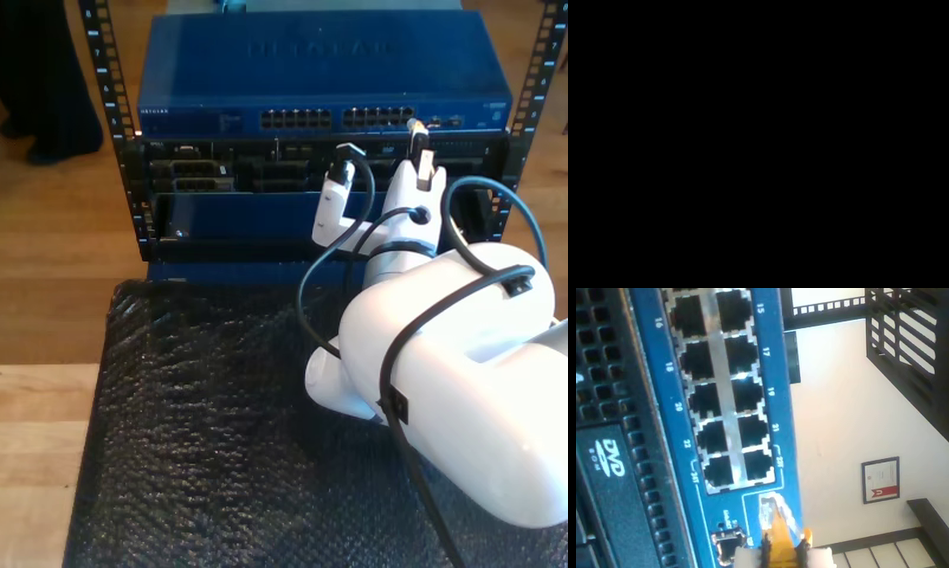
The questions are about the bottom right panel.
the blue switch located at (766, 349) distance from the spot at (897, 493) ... 381.4 centimeters
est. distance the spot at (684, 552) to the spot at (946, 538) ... 376.2 centimeters
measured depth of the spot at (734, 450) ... 18.0 centimeters
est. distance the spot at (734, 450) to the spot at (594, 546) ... 5.8 centimeters
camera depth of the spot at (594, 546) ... 17.7 centimeters
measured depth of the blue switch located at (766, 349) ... 16.5 centimeters
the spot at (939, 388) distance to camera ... 41.6 centimeters
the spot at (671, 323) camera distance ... 15.7 centimeters
